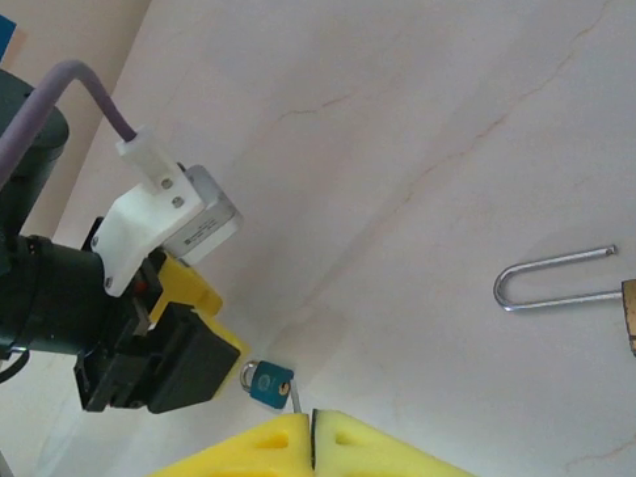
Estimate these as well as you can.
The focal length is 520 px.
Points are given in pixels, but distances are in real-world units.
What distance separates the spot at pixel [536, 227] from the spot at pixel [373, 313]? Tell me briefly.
I get 9.8 cm.

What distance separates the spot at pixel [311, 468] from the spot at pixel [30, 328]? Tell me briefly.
I get 21.9 cm.

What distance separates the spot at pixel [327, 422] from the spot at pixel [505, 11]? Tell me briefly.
I get 29.2 cm.

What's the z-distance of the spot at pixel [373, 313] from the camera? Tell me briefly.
29.0 cm.

